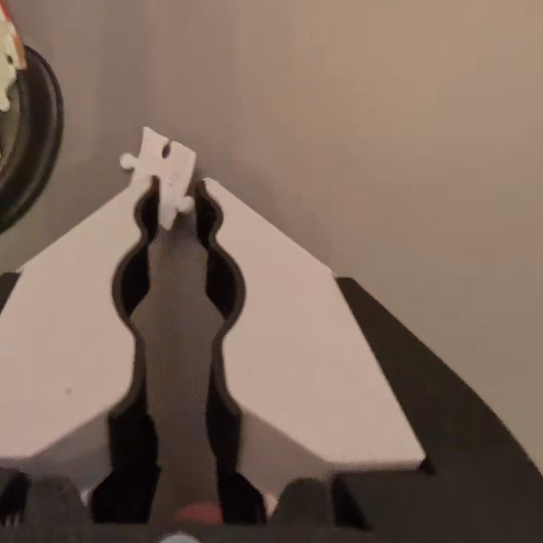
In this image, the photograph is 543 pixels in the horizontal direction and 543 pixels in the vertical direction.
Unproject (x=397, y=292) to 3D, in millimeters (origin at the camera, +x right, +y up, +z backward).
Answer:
(32, -5, -145)

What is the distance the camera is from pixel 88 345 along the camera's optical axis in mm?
77

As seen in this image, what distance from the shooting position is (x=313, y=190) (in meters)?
0.153

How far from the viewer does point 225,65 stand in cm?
16.4

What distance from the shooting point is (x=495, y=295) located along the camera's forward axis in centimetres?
13.9

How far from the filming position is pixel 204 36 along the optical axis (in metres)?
0.167

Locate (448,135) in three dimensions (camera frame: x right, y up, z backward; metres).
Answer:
(0.047, 0.039, -0.145)

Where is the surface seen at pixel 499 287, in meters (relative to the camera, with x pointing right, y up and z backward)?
(0.056, -0.003, -0.139)

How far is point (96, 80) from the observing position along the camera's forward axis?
177 millimetres

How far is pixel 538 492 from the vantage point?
0.071 metres

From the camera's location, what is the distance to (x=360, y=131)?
15.1cm

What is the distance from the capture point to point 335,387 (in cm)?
7.8
